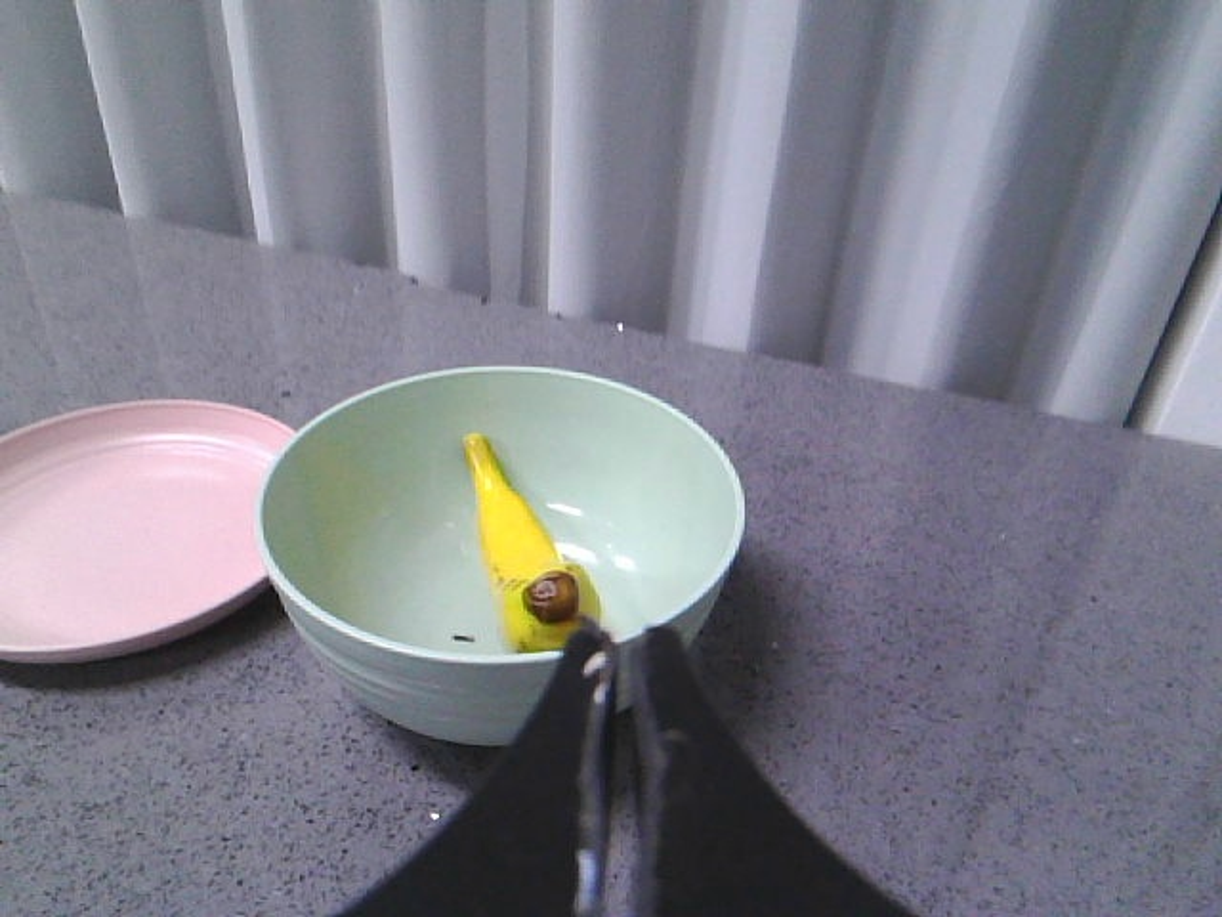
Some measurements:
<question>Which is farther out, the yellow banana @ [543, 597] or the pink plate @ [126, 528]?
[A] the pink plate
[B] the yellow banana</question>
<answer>A</answer>
